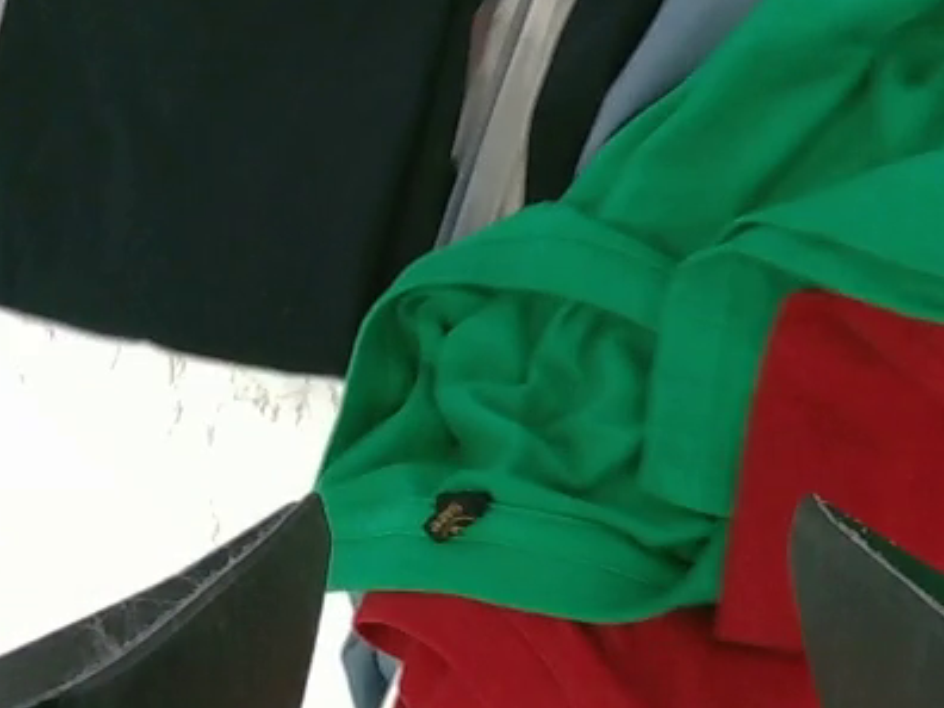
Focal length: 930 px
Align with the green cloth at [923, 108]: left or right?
Easy: right.
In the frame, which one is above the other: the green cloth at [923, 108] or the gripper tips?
In the frame, the green cloth at [923, 108] is above the gripper tips.
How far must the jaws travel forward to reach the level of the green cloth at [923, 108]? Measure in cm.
Close to 15.3 centimetres.
